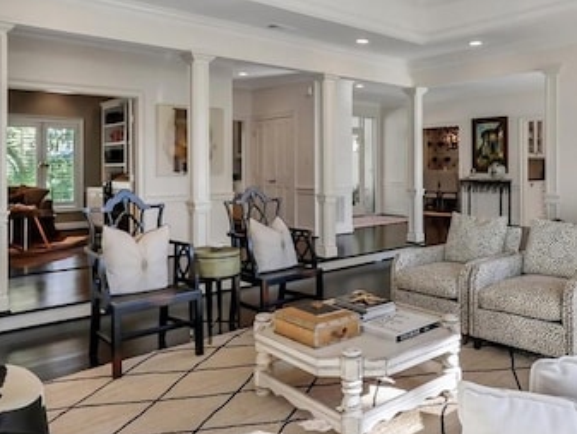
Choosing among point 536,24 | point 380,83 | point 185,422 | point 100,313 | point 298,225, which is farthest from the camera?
point 298,225

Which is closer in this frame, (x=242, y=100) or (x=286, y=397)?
(x=286, y=397)

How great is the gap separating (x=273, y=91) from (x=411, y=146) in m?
2.97

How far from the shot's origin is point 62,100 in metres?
9.97

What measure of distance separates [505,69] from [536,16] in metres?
1.26

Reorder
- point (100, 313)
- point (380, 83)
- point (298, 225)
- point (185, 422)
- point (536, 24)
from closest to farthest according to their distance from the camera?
point (185, 422)
point (100, 313)
point (536, 24)
point (380, 83)
point (298, 225)

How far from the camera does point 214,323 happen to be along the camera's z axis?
4393 mm

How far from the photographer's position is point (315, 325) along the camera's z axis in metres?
2.62

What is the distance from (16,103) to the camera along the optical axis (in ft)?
31.9

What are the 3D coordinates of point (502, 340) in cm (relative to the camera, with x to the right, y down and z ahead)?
(140, 80, 333)

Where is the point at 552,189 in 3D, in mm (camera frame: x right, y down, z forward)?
(2880, -294, 5390)

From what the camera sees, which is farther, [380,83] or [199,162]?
[380,83]

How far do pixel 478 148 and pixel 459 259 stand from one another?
21.1 ft

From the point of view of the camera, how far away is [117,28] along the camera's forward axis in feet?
15.2

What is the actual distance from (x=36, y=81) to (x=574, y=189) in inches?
238

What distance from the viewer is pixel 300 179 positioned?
28.6 feet

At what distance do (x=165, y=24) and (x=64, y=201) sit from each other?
6.35 meters

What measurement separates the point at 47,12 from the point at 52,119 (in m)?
6.09

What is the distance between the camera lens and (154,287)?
3.74 metres

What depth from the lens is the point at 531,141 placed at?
902 cm

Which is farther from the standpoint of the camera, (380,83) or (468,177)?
(468,177)

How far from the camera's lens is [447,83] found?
663cm

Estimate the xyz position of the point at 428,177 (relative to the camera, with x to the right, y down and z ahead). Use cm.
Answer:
(304, -85, 1099)
